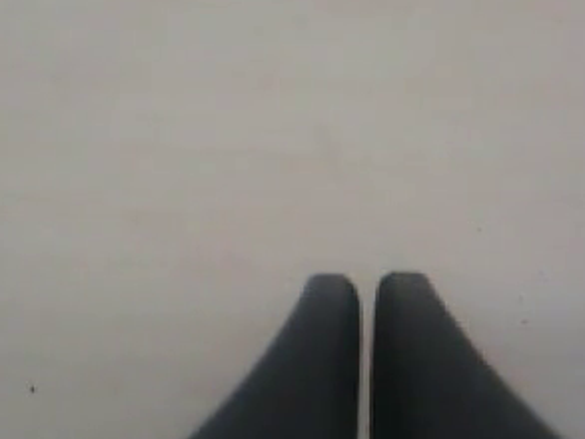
**how far away is the pale table seen at [38, 94] from the camera in this shot
Report lengths in centimeters.**
About 50.9 cm from the camera.

**please estimate depth for pixel [560, 214]
Report lengths in centimeters.**
Its depth is about 45.4 cm.

**What's the camera's distance to pixel [220, 318] (centimeters)?**
Pixel [220, 318] sits about 38.9 cm away.

**Depth of pixel [426, 76] from the viewer (centimeters)?**
Close to 54.9 cm.

